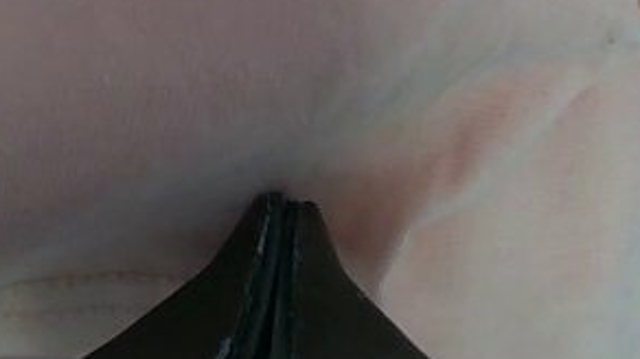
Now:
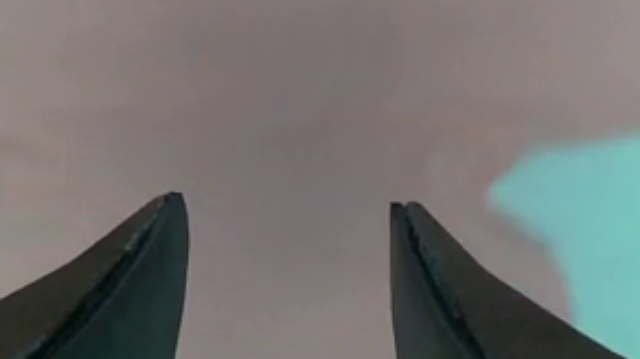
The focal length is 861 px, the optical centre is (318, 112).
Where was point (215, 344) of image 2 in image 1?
out of view
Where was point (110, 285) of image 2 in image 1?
on the gripper
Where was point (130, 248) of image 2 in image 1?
on the gripper
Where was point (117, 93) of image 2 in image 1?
out of view
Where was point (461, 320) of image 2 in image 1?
on the gripper
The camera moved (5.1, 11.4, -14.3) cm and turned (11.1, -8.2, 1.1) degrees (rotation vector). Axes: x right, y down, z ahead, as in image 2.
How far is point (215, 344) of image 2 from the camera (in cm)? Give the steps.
In image 1: out of view, so can't triangulate
Estimated depth ≈ 32.0 cm
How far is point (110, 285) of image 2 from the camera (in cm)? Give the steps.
In image 1: it moves with the camera, so can't triangulate
Estimated depth ≈ 10.0 cm
